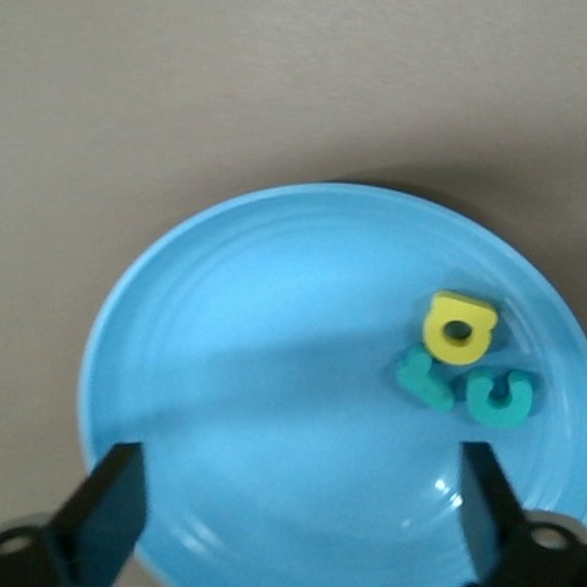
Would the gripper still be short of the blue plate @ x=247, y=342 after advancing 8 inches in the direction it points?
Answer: no
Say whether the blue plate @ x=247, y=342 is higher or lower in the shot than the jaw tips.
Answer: higher
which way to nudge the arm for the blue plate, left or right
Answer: left
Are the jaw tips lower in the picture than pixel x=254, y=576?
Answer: no
